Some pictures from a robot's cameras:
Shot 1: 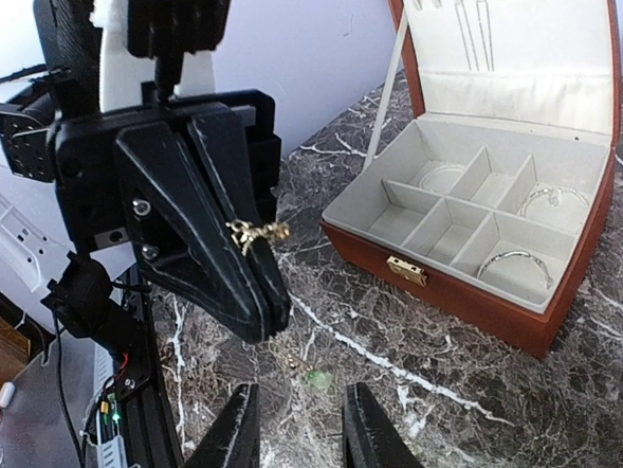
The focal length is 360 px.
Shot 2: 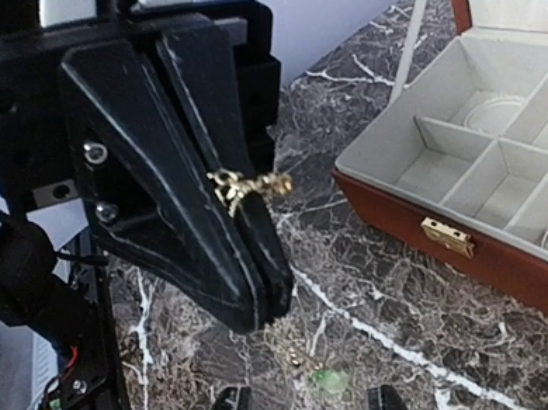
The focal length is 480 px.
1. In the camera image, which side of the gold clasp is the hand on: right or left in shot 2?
Left
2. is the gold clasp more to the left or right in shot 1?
Right
